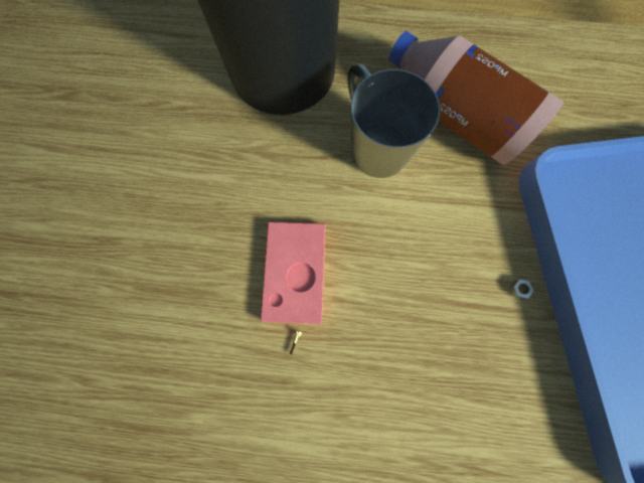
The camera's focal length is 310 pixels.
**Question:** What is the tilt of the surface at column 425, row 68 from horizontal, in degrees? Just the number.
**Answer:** 57

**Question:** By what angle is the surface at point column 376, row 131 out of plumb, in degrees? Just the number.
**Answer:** 90

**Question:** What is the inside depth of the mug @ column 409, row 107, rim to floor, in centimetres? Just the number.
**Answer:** 7

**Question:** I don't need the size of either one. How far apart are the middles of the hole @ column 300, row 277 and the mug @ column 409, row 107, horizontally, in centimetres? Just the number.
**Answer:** 16

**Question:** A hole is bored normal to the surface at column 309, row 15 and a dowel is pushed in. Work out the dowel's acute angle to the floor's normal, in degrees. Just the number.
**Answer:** 89

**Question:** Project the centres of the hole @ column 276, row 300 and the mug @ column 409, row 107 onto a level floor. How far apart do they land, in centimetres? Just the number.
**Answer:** 19

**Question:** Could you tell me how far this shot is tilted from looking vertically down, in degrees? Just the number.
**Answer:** 13

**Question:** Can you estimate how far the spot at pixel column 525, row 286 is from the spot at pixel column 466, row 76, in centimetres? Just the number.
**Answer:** 20

